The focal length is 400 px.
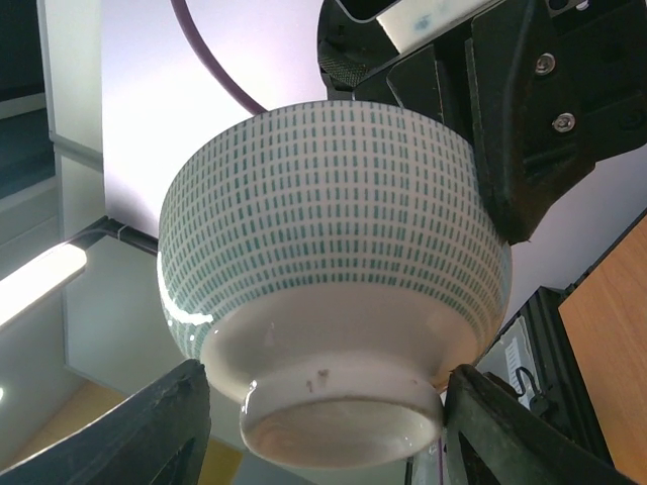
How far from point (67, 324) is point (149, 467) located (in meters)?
1.614

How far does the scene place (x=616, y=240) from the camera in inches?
24.26

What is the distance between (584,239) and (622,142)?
2.075ft

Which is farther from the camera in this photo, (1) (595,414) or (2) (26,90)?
(2) (26,90)

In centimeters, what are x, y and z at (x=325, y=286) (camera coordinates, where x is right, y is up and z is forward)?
(0.0, -0.9, 8.1)

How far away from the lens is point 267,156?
0.088m

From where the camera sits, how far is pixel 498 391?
7.6cm

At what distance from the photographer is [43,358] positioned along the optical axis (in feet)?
7.576

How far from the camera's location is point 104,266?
116.2cm

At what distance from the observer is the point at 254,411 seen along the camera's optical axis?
0.272ft

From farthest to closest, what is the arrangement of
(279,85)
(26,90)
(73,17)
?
(26,90), (73,17), (279,85)

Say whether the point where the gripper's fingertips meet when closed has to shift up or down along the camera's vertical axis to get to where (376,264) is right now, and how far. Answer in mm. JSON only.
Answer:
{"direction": "up", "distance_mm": 28}

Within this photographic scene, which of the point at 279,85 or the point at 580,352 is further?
the point at 279,85

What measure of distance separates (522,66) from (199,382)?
0.115m

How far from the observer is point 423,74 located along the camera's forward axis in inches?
5.21

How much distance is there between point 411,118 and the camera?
88 millimetres

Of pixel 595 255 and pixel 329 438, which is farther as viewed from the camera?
pixel 595 255

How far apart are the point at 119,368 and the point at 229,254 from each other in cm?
160.9

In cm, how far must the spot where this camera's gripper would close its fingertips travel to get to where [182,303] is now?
4.0

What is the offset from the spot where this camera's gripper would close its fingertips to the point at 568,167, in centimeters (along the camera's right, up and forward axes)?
(7.6, 5.6, 2.7)

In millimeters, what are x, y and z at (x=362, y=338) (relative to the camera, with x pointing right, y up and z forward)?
(8, -20, 82)

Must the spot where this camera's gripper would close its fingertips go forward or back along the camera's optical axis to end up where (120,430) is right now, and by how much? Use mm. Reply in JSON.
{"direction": "back", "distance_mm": 35}

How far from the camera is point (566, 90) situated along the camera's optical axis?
0.413 ft

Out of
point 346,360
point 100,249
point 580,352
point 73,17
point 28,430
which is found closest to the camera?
point 346,360

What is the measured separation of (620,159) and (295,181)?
691mm

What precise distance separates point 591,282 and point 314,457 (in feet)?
2.132

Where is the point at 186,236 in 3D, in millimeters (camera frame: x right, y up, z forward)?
(-33, 1, 95)
